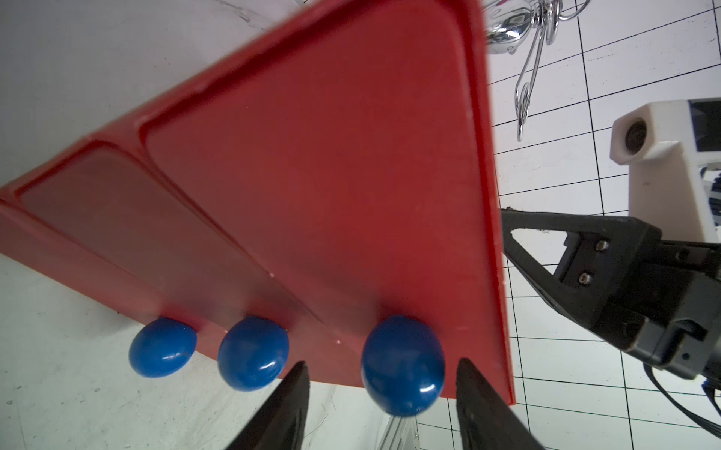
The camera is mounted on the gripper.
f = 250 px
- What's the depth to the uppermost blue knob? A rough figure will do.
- Approximately 8cm
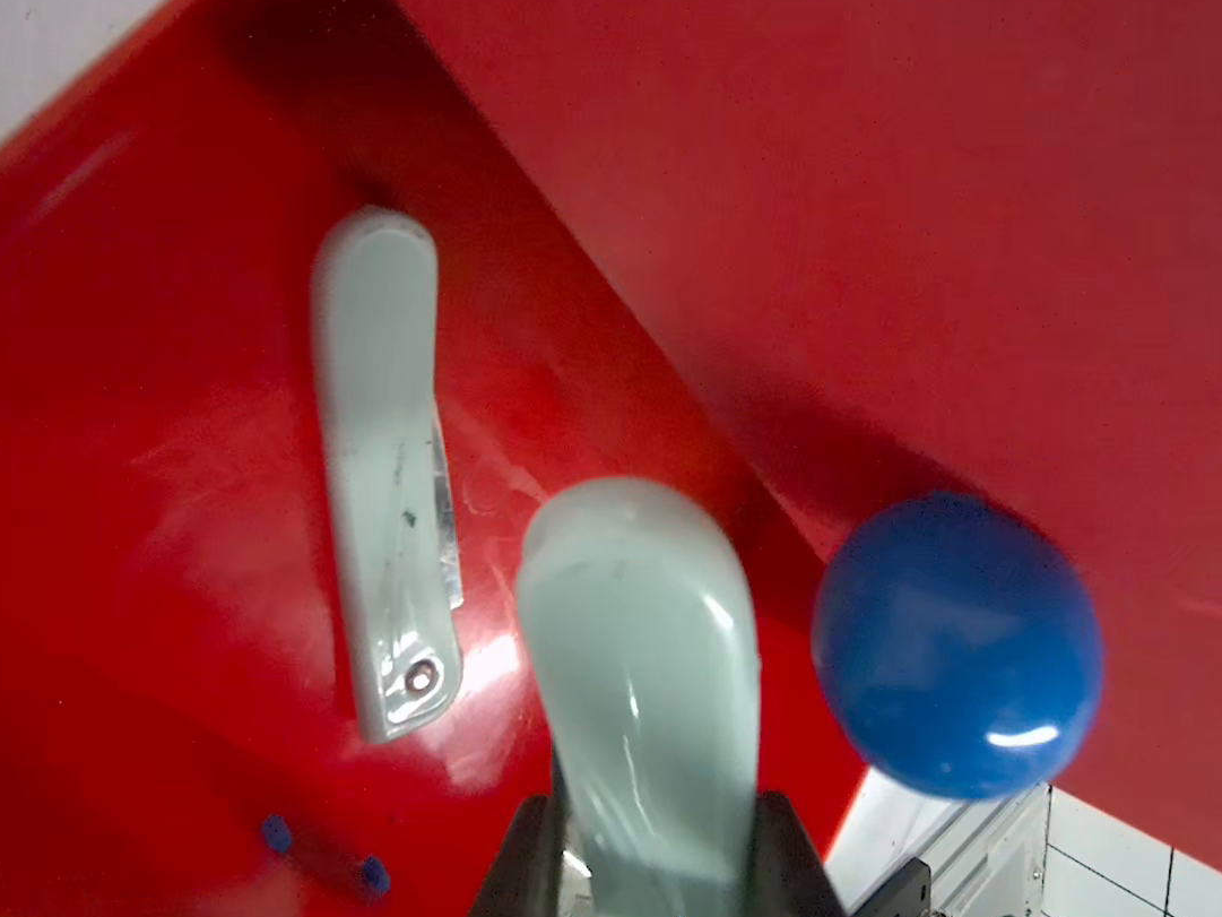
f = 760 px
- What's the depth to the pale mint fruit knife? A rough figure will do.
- Approximately 8cm
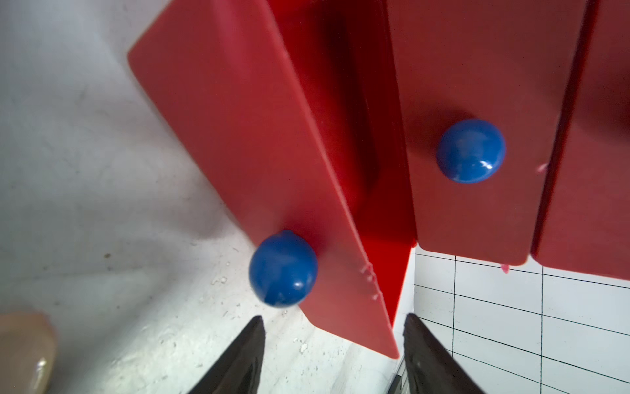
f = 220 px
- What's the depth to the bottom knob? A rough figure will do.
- Approximately 9cm
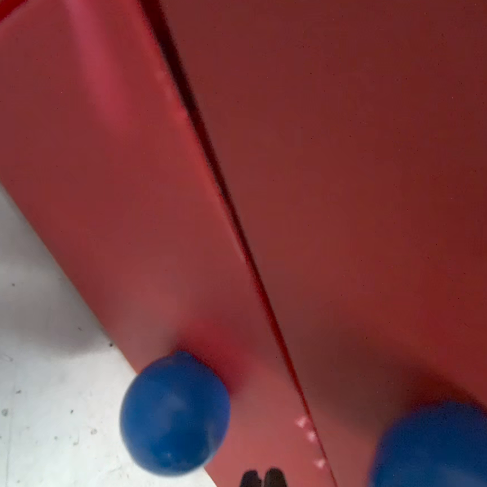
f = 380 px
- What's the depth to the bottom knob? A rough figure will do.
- Approximately 10cm
